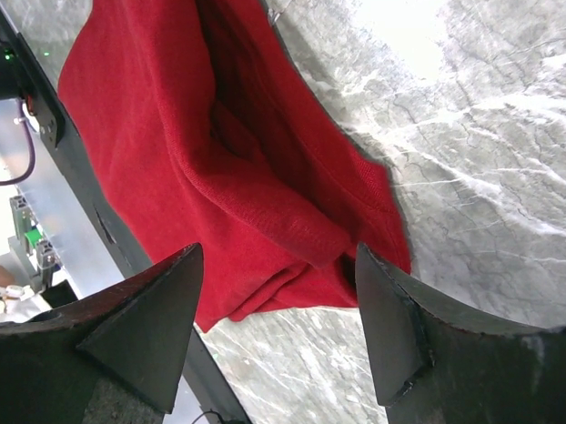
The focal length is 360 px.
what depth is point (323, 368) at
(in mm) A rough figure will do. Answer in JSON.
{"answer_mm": 258}
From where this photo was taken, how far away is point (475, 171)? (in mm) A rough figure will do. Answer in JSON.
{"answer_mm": 135}
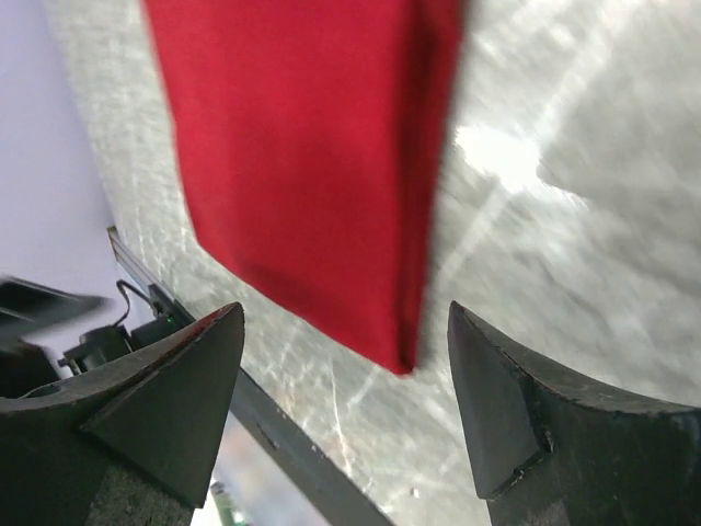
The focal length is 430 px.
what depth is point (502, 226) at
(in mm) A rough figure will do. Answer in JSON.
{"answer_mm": 188}
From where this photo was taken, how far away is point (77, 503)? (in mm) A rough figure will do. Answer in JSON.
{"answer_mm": 67}
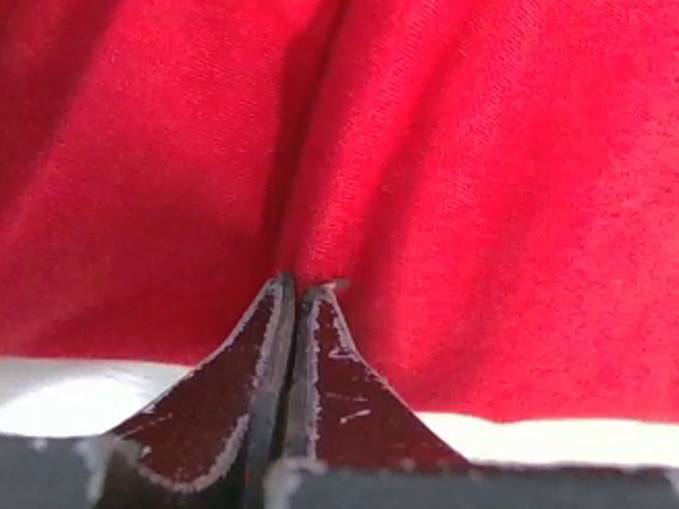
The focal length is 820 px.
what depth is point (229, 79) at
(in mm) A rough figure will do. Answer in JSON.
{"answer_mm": 142}
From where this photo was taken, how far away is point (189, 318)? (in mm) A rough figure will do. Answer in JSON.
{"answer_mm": 151}
